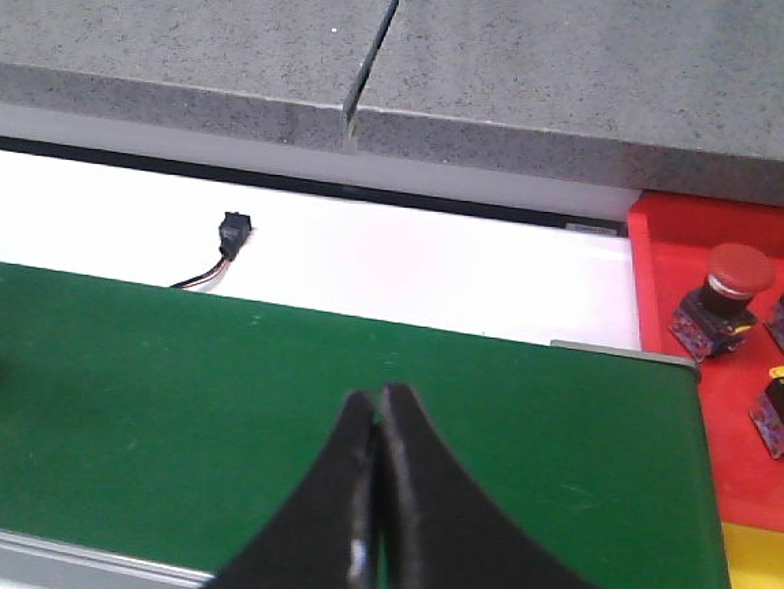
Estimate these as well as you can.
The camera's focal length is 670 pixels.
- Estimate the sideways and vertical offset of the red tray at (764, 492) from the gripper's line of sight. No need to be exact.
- Jog 0.22 meters right and 0.19 meters down.
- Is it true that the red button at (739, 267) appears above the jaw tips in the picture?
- Yes.
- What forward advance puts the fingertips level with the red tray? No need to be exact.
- Around 0.22 meters to go.
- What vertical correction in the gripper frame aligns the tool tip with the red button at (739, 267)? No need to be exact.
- The gripper should go 0.07 meters down.
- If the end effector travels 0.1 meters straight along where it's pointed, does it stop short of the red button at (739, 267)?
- yes
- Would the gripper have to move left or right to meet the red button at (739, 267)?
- The red button at (739, 267)? right.
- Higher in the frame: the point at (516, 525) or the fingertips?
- The fingertips are higher in the frame.
